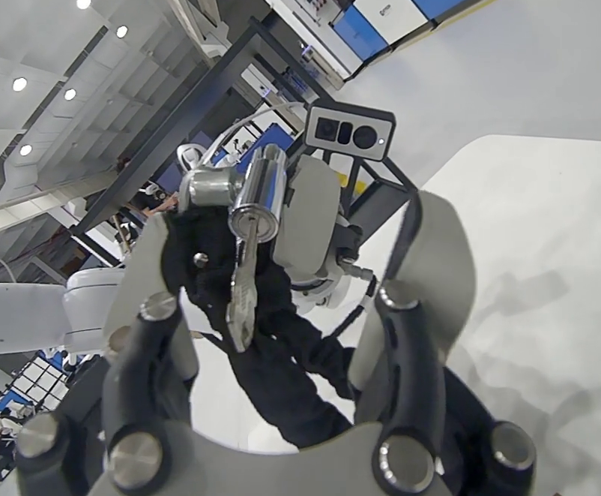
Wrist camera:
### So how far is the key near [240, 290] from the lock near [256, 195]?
About 0.04 m.

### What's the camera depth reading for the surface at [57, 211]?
About 6.20 m.

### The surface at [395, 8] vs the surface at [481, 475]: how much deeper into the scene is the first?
About 4.45 m.

